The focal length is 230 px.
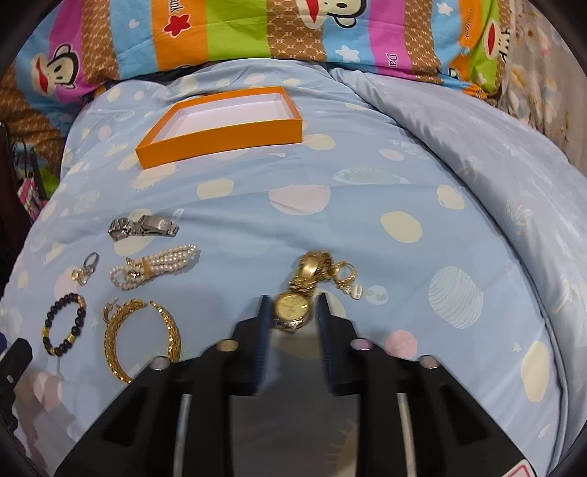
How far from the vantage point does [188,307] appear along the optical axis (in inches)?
4.90

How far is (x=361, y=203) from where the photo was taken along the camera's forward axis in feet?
0.581

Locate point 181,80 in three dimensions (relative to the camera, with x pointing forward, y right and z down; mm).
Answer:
(403, -284, -415)

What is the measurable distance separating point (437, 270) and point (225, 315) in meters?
0.143

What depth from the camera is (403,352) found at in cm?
10.6

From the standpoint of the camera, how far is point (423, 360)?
6.5cm

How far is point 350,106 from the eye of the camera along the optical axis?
32.3 centimetres

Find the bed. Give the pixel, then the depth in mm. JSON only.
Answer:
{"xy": [367, 228], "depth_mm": 161}

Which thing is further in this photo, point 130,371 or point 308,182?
point 308,182

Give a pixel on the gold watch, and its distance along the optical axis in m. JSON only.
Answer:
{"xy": [294, 308], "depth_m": 0.121}

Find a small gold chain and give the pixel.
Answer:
(345,279)

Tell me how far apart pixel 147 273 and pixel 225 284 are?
0.188 ft

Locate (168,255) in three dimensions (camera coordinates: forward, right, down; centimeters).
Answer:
(13.7, -8.5, 0.6)

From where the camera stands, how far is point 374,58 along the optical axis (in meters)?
0.435

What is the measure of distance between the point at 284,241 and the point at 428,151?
0.809 ft

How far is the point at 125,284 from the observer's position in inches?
5.10

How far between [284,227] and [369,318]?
0.273ft

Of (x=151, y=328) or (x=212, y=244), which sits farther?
(x=212, y=244)

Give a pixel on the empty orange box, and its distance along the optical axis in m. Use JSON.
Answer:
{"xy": [220, 136], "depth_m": 0.225}

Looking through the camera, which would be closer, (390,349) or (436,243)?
(390,349)

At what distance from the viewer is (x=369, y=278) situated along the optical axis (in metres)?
0.136
